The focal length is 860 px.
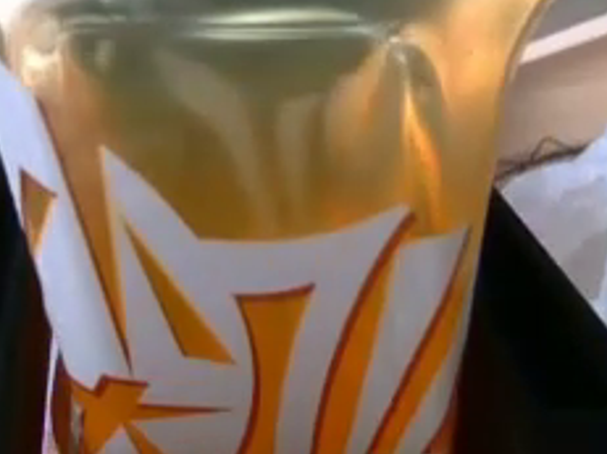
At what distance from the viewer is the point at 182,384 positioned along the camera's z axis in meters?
0.08

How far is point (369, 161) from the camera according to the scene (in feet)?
0.25

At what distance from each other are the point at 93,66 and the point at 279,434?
40mm

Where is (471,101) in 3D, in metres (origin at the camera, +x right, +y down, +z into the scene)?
(0.014, -0.011, 0.079)

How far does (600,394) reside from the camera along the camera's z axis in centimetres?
8.9

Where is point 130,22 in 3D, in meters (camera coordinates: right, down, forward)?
(-0.014, -0.017, 0.069)

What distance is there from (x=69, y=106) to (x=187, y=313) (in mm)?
22

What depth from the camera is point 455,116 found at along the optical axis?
0.08 metres

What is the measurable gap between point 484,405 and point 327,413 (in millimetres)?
17

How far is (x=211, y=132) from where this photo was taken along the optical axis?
0.238 ft

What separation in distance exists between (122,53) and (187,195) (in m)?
0.01

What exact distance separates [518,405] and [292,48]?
41 mm

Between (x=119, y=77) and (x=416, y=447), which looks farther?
(x=416, y=447)

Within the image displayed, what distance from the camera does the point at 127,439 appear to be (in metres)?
0.09

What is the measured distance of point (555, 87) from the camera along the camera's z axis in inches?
44.03

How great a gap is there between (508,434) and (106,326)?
3.9 centimetres

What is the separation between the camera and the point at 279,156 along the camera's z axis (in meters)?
0.07

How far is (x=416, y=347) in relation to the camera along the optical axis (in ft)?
0.28

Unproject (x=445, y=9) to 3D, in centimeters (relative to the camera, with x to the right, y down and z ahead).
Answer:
(1.2, -1.8, 7.4)
